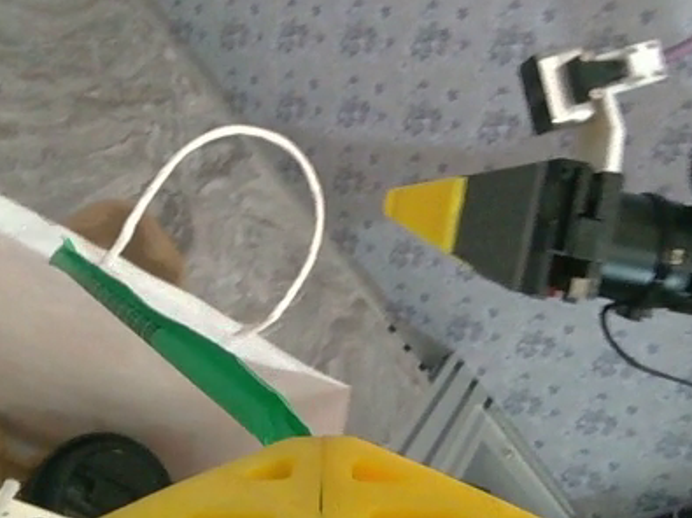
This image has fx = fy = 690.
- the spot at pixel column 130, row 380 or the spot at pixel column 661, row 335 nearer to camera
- the spot at pixel column 130, row 380
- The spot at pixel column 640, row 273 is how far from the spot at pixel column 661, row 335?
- 463 mm
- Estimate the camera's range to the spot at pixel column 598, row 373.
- 806 mm
